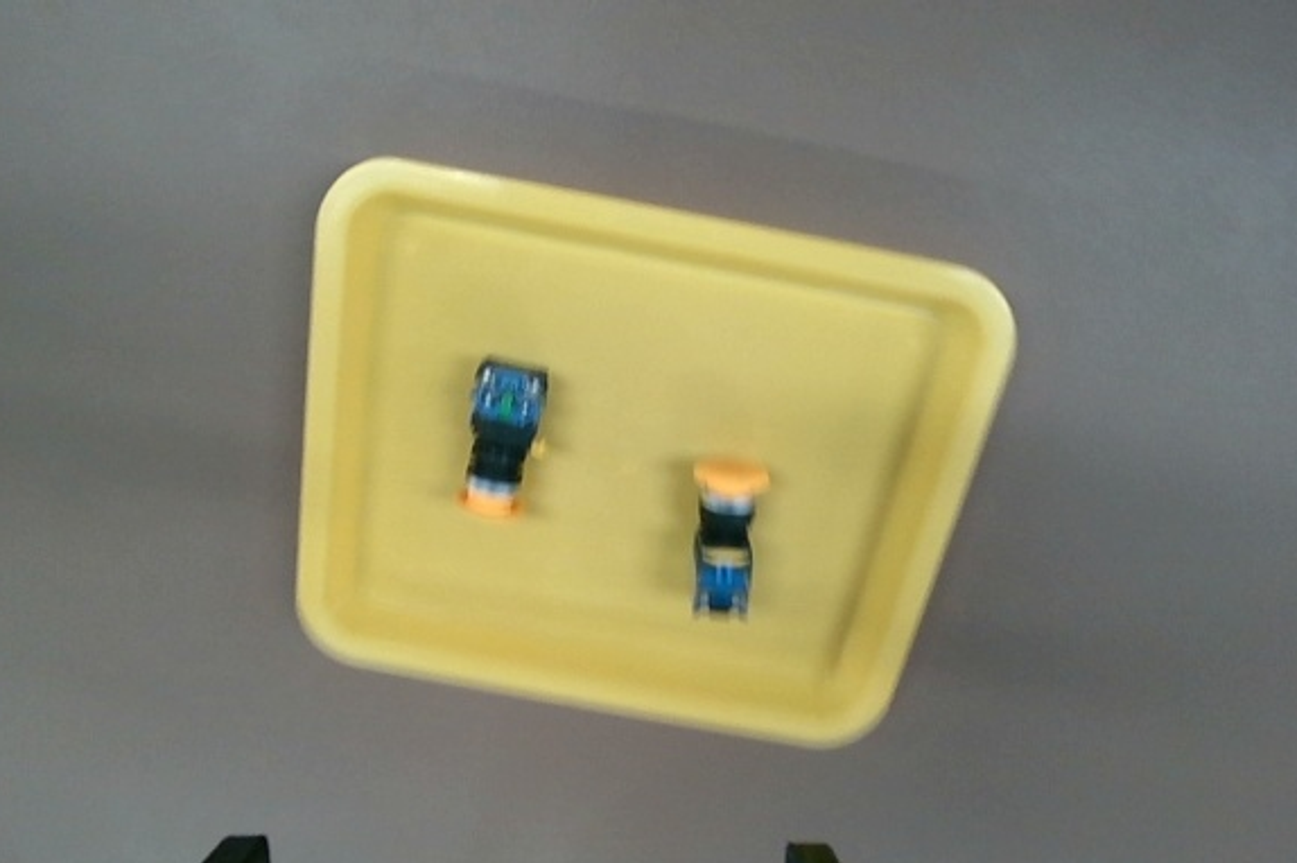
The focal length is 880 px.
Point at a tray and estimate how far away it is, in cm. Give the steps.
Position in the image: (344, 407)
Opposite edges: (306, 399), (957, 519)
Apparent size = sqrt((957 - 306)^2 + (519 - 399)^2) = 662 px
Actual size ≈ 33.7 cm
Depth = focal length * actual size / apparent size = 880 * 33.7 / 662 = 44.8 cm
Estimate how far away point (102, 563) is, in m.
0.503
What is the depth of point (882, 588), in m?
0.475
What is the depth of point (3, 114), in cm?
41.6
